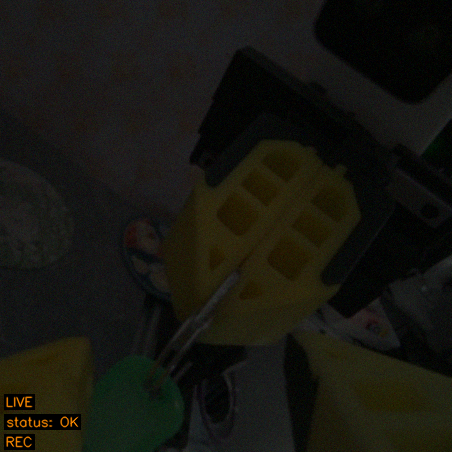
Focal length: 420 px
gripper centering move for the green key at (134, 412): left 0.5 inches; down 0.2 inches
